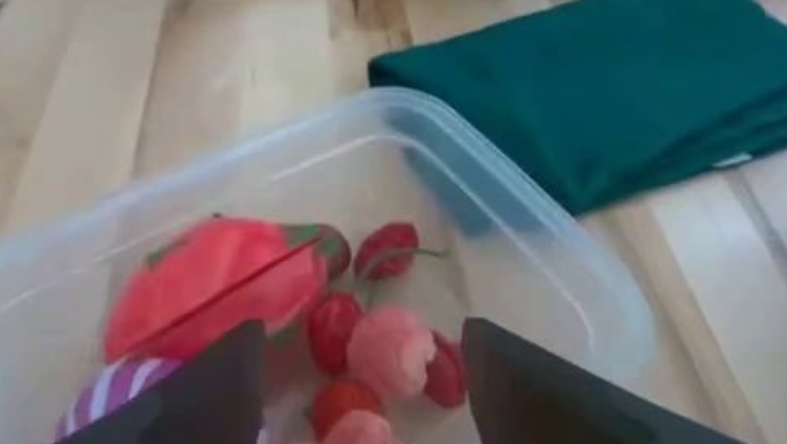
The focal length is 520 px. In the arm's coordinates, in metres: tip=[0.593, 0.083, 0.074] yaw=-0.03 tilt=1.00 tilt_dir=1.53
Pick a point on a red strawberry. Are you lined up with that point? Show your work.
Red strawberry: pixel (334, 315)
Spot straight below the gripper: (358, 406)
Gap right in the image ≈ -0.007 m
Gap up in the image ≈ 0.028 m
Image right, in the arm's axes = (cos(yaw), sin(yaw)) = (cos(-0.03), sin(-0.03)) = (1.000, -0.030)
Image up, in the arm's axes = (-sin(yaw), cos(yaw)) = (0.030, 1.000)
Move = gap right × image right + gap up × image up = -0.007 × (1.000, -0.030) + 0.028 × (0.030, 1.000) = (-0.006, 0.028) m
New position = tip + move = (0.593, 0.083) + (-0.006, 0.028) = (0.587, 0.111) m
Distance to move = √((-0.006)² + 0.028²) = 0.029 m
Lined up (within 0.02 m)? 0.029 ≥ 0.02, so no
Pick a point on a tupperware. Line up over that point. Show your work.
Tupperware: pixel (384, 160)
Spot straight below the gripper: (358, 406)
Gap right in the image ≈ 0.018 m
Gap up in the image ≈ 0.124 m
Image right, in the arm's axes = (cos(yaw), sin(yaw)) = (cos(-0.03), sin(-0.03)) = (1.000, -0.030)
Image up, in the arm's axes = (-sin(yaw), cos(yaw)) = (0.030, 1.000)
Move = gap right × image right + gap up × image up = 0.018 × (1.000, -0.030) + 0.124 × (0.030, 1.000) = (0.022, 0.123) m
New position = tip + move = (0.593, 0.083) + (0.022, 0.123) = (0.615, 0.206) m
Distance to move = √(0.022² + 0.123²) = 0.125 m
Lined up before moving (within 0.02 m)? 0.125 ≥ 0.02, so no
